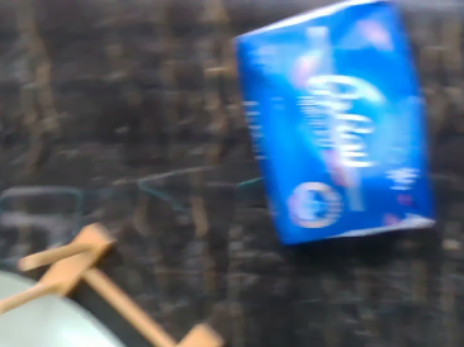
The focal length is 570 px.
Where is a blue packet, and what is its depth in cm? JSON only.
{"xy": [326, 71], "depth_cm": 35.6}
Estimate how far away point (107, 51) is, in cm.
43.6
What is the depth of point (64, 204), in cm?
45.7
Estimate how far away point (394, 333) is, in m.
0.408
